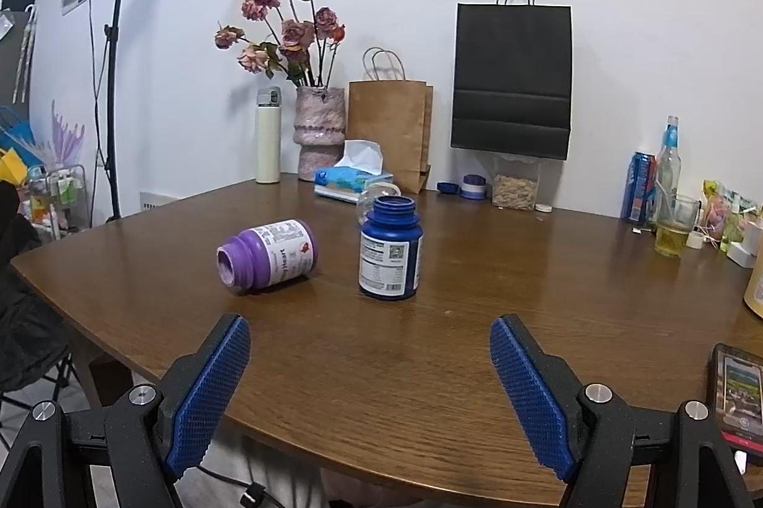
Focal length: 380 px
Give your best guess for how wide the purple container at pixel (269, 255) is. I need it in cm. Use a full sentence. Edge to edge, the purple container at pixel (269, 255) spans 6.4 cm.
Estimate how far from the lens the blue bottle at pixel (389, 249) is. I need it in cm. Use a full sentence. The blue bottle at pixel (389, 249) appears at a camera distance of 36.5 cm.
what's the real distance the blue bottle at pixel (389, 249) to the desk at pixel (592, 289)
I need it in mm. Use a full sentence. The segment joining the blue bottle at pixel (389, 249) and the desk at pixel (592, 289) has a length of 269 mm.
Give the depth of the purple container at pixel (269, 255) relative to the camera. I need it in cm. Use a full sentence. The distance from the camera to the purple container at pixel (269, 255) is 36.6 cm.
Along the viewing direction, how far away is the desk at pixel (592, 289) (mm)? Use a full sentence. The distance from the camera to the desk at pixel (592, 289) is 411 mm.
